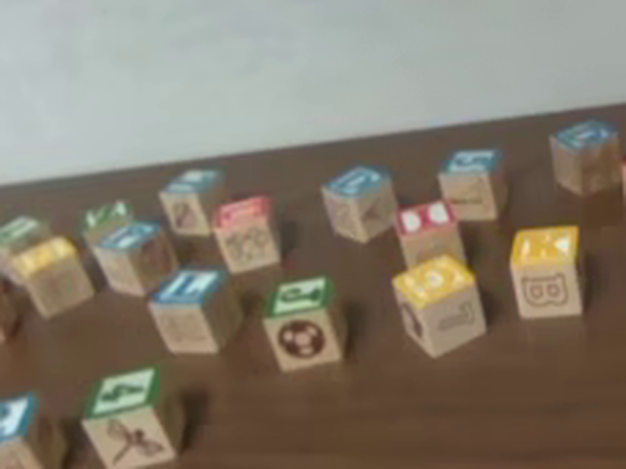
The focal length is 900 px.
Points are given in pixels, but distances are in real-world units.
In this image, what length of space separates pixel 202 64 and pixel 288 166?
0.094 metres

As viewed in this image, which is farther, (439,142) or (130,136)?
(130,136)

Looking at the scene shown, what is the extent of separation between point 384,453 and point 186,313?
0.135 meters

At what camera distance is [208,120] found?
2.220ft

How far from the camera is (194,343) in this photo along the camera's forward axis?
462 millimetres

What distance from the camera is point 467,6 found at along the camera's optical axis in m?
0.582

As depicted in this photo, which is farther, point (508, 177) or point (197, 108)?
point (197, 108)

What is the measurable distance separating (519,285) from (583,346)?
0.042 m

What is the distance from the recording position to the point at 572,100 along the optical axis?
59.4cm

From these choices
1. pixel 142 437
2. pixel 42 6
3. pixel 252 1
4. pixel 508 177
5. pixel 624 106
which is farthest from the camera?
pixel 42 6

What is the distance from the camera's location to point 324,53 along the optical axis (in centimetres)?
62.6

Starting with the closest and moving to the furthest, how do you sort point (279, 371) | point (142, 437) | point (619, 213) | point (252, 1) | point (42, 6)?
1. point (142, 437)
2. point (279, 371)
3. point (619, 213)
4. point (252, 1)
5. point (42, 6)

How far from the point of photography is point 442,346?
40.4 cm

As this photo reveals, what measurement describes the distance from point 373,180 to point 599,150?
0.420ft

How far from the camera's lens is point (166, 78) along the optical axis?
0.668 m

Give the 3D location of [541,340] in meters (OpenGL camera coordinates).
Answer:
(0.103, -0.048, -0.392)

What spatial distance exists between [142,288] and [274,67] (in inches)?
7.75

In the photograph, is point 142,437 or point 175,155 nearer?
point 142,437

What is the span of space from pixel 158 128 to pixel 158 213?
0.295 ft

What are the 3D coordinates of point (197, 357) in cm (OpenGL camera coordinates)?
(-5.4, -6.1, -46.3)

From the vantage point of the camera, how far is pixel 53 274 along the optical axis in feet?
1.752

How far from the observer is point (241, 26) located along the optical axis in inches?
24.92

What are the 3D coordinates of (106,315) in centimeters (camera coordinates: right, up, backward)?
(-11.0, -4.5, -52.7)
